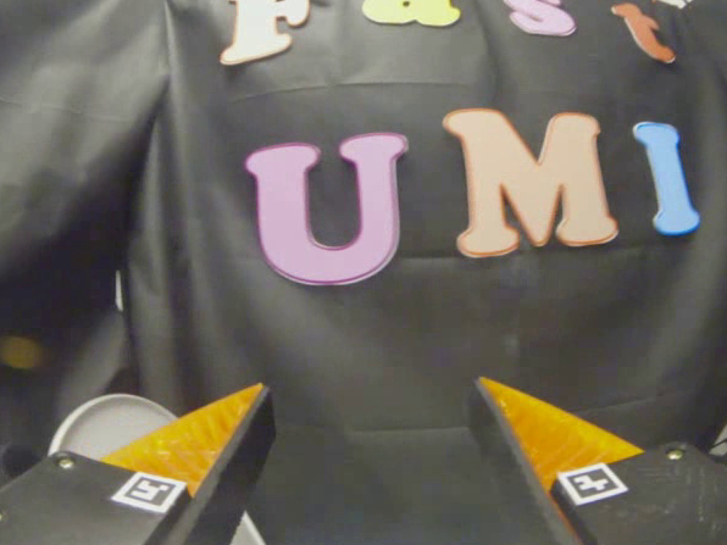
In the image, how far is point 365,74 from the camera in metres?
0.775

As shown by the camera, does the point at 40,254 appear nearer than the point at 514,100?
Yes

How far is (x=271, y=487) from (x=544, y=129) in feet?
3.325

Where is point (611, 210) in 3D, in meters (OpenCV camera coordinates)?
(0.508, -0.135, 0.698)

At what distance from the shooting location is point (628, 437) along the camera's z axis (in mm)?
624

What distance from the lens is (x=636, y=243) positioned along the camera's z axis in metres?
0.683

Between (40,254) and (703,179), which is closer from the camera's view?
(40,254)

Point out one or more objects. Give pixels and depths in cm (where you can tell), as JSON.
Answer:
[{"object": "black cloth wall", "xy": [437, 343], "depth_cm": 69.9}, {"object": "toilet lid", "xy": [110, 422]}]

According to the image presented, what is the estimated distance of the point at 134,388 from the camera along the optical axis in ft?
2.092

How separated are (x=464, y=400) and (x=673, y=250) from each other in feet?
1.886

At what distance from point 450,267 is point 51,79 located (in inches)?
32.60

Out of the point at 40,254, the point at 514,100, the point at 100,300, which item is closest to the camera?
the point at 40,254

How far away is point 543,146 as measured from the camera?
72.0cm

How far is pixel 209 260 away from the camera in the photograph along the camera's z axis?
762 mm

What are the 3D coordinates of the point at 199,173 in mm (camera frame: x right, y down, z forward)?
(-353, -235, 781)

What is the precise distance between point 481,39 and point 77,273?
1033 mm

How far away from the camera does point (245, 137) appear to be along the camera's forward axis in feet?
2.576

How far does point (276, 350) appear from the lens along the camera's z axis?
2.384ft
